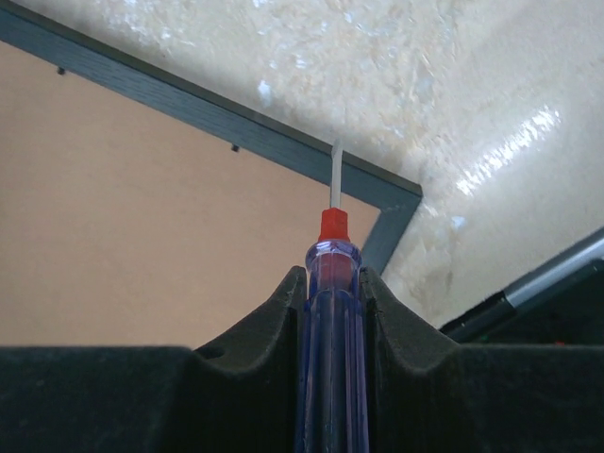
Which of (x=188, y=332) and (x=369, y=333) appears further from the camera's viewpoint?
(x=188, y=332)

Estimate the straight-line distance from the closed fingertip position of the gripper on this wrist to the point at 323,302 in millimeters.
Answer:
27

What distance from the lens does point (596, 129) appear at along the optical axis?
227mm

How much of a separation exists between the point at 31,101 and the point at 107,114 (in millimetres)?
51

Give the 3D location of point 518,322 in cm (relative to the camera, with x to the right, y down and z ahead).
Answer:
(15.2, 6.7, 27.2)

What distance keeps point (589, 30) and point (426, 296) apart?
0.190 metres

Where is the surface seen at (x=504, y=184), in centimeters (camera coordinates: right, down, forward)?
(12.9, -2.7, 25.0)

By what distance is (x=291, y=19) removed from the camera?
9.47 inches

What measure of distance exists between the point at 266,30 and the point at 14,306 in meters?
0.297

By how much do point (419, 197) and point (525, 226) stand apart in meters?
0.078

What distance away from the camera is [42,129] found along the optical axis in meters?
0.285

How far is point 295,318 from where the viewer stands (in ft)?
0.313

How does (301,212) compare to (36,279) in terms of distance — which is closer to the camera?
(301,212)

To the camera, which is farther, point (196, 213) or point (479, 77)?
point (196, 213)

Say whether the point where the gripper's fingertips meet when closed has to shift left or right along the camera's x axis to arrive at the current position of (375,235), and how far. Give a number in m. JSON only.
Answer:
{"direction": "right", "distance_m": 0.035}

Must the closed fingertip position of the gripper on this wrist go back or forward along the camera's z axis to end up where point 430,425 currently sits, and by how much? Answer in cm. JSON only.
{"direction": "back", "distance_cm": 11.0}

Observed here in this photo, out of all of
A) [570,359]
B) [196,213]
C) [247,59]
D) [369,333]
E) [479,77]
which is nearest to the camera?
[570,359]

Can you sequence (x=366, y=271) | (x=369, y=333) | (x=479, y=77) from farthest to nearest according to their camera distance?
(x=479, y=77) → (x=366, y=271) → (x=369, y=333)

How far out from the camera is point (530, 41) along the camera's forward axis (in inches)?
8.58

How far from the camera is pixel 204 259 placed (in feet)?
0.982

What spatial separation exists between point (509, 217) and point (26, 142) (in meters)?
0.325

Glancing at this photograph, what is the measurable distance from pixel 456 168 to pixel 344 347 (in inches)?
7.12

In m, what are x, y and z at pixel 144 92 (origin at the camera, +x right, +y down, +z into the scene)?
(-0.094, -0.081, 0.255)

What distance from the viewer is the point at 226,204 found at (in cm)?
28.1

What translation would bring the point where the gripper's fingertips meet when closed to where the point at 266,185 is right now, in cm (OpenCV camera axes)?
(-3.4, -4.4, 12.1)

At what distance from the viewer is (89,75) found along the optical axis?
258 mm

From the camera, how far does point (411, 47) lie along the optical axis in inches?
9.15
